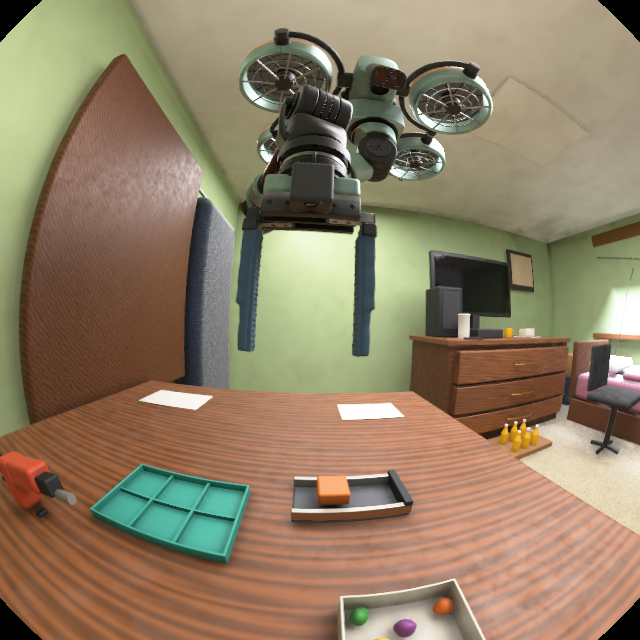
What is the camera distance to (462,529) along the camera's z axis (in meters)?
0.261

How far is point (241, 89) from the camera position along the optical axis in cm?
45.5

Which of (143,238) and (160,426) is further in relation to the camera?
(143,238)

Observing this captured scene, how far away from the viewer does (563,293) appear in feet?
9.909

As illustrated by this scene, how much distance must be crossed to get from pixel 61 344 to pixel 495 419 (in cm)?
294.1

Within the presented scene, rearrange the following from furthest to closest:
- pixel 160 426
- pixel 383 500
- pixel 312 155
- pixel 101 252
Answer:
pixel 101 252, pixel 160 426, pixel 383 500, pixel 312 155

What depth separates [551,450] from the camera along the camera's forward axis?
1398 mm

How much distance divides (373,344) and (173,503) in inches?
118.03

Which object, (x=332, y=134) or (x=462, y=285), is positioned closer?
(x=332, y=134)

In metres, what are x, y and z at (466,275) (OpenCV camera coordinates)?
(1.530, -0.465, 2.339)

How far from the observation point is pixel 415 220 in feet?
10.508

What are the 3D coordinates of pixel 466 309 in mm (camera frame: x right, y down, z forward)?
(1510, -108, 2334)

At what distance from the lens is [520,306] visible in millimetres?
3278

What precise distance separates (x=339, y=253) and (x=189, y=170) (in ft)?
6.940

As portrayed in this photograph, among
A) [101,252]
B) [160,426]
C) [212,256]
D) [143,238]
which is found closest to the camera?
[160,426]

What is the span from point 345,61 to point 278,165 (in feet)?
5.376

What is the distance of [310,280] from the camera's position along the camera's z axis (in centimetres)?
313.0

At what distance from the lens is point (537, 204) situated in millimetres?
2220

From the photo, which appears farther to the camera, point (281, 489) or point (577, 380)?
point (577, 380)

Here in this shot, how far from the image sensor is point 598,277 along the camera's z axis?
2.207 meters

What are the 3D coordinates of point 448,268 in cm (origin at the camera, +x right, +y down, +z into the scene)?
(130.2, -52.2, 232.9)

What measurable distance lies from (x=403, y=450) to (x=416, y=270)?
3.003m

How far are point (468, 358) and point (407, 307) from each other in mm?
1432
